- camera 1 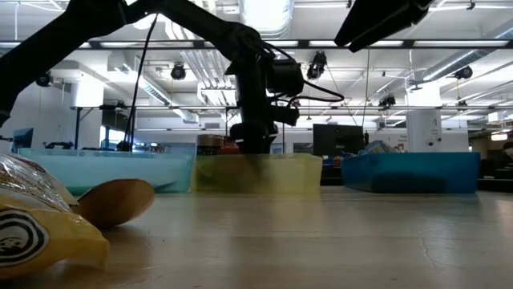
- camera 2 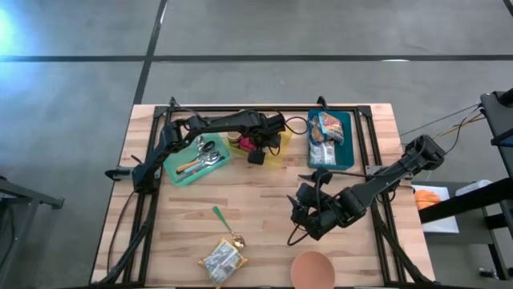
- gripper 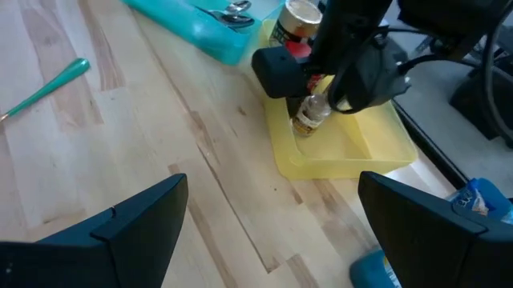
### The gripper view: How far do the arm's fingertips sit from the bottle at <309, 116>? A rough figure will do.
258 mm

